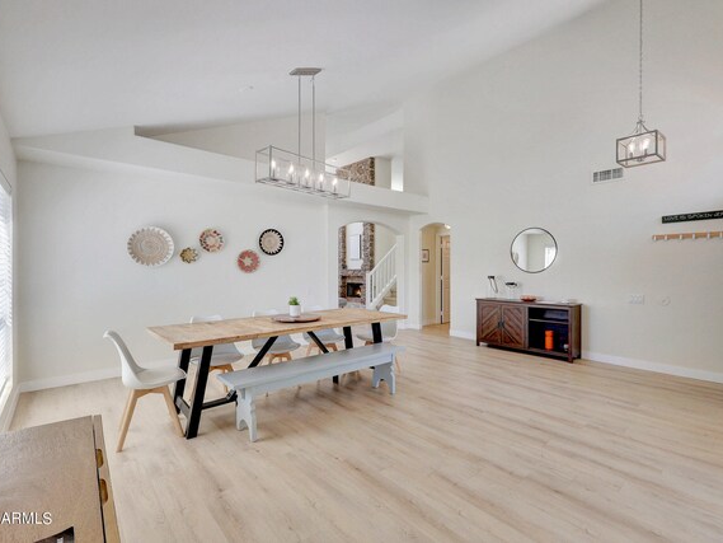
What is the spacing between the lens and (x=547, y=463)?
2543 millimetres

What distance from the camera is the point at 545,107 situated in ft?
19.0

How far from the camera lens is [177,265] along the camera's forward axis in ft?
16.3

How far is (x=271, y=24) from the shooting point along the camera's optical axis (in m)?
2.65

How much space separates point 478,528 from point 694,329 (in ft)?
14.0

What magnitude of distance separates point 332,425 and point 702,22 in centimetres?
605

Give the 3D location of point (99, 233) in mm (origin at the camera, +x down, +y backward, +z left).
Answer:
(-438, -4410, 3006)

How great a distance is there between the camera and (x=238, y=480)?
7.83 feet

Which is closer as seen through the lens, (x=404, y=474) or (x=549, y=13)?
(x=404, y=474)

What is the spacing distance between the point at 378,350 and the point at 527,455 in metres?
1.77

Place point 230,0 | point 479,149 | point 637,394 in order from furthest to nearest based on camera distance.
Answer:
1. point 479,149
2. point 637,394
3. point 230,0

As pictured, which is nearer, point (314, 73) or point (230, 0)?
point (230, 0)

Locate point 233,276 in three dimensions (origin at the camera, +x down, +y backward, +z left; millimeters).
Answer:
(73, -5474, 1838)

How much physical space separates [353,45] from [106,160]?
278 centimetres

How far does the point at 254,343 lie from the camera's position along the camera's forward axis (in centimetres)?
427

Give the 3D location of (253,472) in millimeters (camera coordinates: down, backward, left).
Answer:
(1303, -2476, 700)

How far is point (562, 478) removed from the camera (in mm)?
2364

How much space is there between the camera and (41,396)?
12.9ft

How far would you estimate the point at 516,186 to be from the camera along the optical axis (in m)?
6.16

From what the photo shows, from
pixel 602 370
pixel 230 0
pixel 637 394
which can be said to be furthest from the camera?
pixel 602 370

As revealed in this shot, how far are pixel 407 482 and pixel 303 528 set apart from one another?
697mm

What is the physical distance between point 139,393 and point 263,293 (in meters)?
2.95

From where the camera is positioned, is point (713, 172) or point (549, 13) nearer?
point (713, 172)
